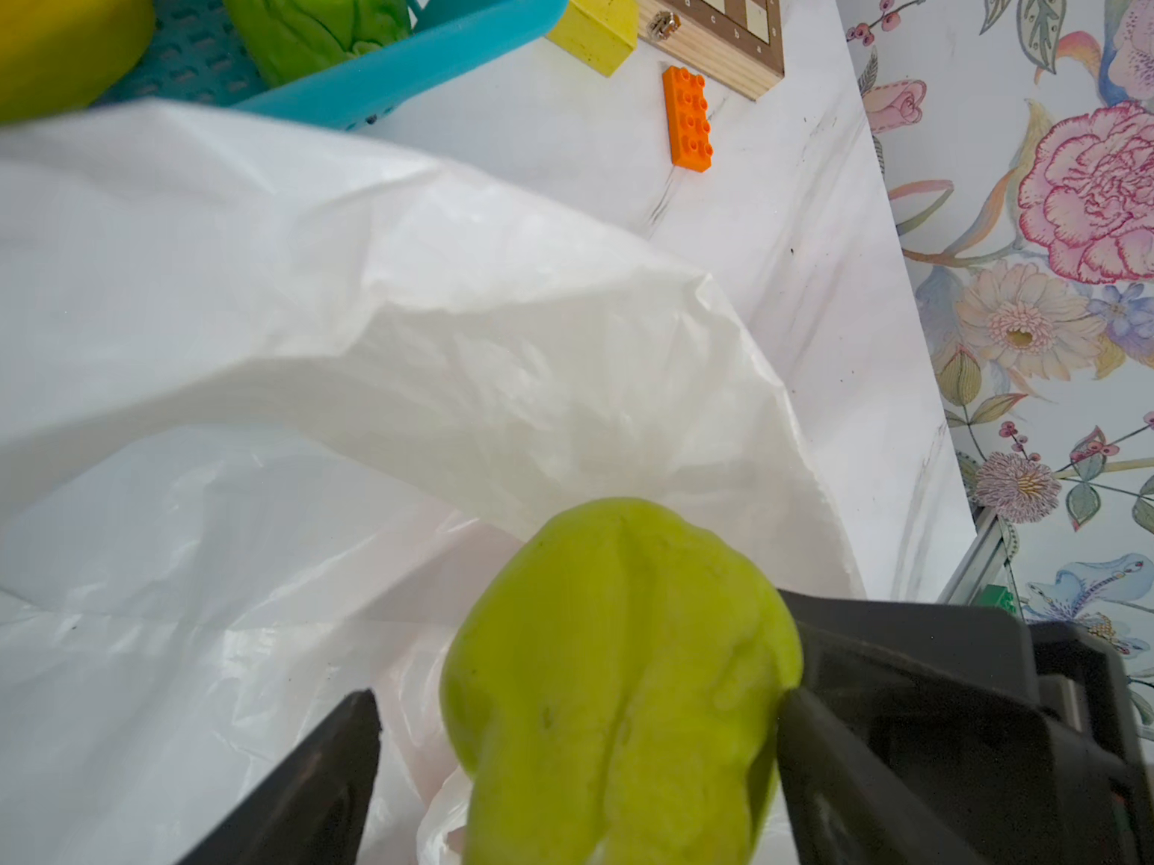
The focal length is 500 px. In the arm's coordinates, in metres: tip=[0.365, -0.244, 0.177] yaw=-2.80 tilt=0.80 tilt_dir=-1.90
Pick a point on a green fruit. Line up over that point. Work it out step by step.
Green fruit: pixel (620, 681)
Going straight down, the gripper lands at: (573, 726)
Error right in the image ≈ -0.001 m
Error up in the image ≈ 0.012 m
Image right, in the arm's axes = (cos(yaw), sin(yaw)) = (cos(-2.80), sin(-2.80)) = (-0.942, -0.335)
Image up, in the arm's axes = (-sin(yaw), cos(yaw)) = (0.335, -0.942)
Move = error right · image right + error up · image up = -0.001 · (-0.942, -0.335) + 0.012 · (0.335, -0.942) = (0.005, -0.011) m
Goal = tip + move = (0.365, -0.244) + (0.005, -0.011) = (0.370, -0.255) m
Distance to move = √(0.005² + (-0.011)²) = 0.012 m
Lined up to begin with (within 0.02 m)? 0.012 < 0.02, so yes
